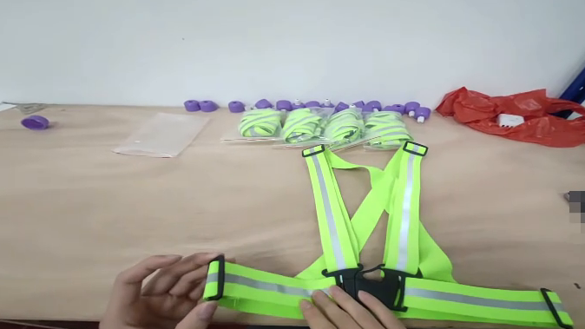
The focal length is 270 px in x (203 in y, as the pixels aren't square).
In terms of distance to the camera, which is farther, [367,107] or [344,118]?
[367,107]

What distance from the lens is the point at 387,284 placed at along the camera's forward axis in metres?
0.29

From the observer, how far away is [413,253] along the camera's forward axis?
309mm

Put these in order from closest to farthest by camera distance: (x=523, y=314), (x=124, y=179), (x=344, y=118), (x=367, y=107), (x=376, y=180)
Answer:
(x=523, y=314) → (x=376, y=180) → (x=124, y=179) → (x=344, y=118) → (x=367, y=107)

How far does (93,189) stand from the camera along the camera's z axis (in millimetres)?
487

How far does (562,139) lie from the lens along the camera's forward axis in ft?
1.68

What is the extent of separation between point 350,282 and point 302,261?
0.07 metres

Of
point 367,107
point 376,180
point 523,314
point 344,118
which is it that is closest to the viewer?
point 523,314

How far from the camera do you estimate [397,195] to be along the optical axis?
40.3 cm

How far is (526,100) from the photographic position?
1.974 ft

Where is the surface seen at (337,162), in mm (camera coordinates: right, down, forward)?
(87, -4, 493)

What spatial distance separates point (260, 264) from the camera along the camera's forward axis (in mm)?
341

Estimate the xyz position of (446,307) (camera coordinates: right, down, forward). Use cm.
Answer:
(16.3, 20.1, 26.4)

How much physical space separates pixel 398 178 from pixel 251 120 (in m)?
0.35

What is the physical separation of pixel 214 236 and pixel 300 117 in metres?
0.36

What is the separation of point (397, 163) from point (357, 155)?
0.08 metres

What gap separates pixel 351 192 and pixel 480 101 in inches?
18.06

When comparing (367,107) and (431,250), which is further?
(367,107)

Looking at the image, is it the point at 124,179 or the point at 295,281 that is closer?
the point at 295,281

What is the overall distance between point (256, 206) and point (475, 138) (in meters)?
0.49

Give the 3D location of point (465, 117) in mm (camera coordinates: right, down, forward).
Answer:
(416, -151, 593)

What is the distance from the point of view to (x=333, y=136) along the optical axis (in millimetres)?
539

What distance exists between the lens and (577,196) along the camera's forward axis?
37.9cm
